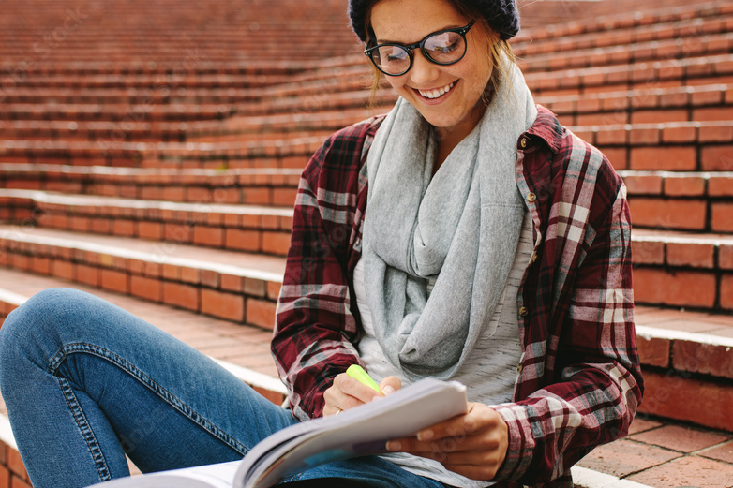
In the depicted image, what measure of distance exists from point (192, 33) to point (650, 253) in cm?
778

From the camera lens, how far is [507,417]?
1002 mm

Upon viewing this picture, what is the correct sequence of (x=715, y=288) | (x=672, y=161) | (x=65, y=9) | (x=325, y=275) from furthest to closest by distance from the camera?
(x=65, y=9), (x=672, y=161), (x=715, y=288), (x=325, y=275)

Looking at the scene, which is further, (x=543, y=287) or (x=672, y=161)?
(x=672, y=161)

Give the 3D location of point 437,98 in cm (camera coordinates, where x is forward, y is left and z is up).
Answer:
(130, -13, 26)

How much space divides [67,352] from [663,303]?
5.75 ft

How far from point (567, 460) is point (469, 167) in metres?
0.54

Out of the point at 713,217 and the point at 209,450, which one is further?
the point at 713,217

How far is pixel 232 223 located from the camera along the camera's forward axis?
12.5 ft

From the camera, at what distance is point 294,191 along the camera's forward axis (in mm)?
3907

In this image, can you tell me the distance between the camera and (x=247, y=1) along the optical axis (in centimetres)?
1093

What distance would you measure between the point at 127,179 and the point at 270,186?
1595 mm

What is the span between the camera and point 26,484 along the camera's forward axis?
2.07m

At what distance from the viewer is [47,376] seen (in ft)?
3.85

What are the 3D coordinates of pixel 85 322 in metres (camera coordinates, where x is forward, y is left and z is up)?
(1.21, 0.46, -0.13)

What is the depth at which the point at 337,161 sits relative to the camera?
1.46 metres

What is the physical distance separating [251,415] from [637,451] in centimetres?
84

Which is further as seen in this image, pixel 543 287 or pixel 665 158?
pixel 665 158

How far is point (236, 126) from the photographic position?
576cm

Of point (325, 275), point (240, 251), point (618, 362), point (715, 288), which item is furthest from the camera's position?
point (240, 251)

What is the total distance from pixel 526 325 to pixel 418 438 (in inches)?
15.0

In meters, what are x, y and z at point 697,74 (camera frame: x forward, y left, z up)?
(3.62, -1.69, 0.86)

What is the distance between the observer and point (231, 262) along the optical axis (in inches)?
132
